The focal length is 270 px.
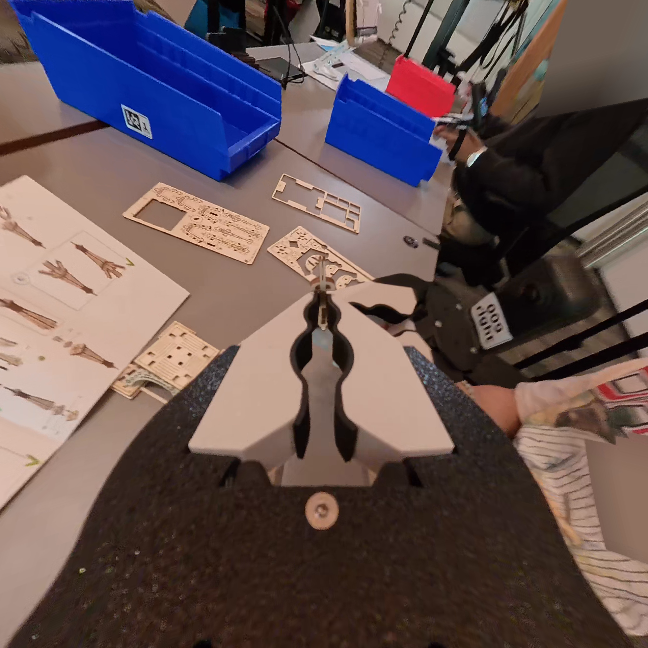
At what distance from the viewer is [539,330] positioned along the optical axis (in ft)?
0.599

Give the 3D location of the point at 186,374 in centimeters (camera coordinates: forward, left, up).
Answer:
(23.1, 11.7, -4.3)

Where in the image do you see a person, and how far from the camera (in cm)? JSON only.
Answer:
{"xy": [508, 175], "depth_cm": 79.3}

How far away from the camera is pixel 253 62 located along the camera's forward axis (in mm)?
663

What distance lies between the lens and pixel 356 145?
0.662 metres

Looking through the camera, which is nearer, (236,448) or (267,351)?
(236,448)

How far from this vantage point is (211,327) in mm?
303

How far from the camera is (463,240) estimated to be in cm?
102.3

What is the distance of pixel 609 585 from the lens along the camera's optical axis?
0.636 feet

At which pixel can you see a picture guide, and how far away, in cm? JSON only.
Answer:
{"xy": [70, 298], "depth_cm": 24.0}

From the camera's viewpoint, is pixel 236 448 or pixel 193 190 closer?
pixel 236 448

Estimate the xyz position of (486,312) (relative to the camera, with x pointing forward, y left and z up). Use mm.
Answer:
(224, -134, 10)

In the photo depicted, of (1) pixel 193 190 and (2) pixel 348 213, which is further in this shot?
(2) pixel 348 213

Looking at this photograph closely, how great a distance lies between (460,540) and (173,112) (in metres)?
0.515

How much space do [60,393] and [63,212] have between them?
0.167 metres

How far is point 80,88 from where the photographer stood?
1.275 ft

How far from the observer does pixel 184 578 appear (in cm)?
4.2

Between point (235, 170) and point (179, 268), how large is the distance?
250 millimetres

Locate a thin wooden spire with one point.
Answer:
[321,273]

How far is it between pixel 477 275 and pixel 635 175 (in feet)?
1.684
